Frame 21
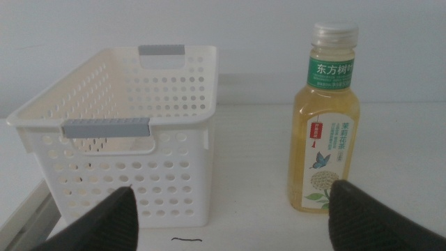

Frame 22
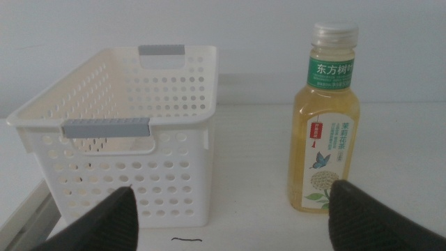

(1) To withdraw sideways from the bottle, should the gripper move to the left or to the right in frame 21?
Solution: left
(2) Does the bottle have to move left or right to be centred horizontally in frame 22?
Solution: left
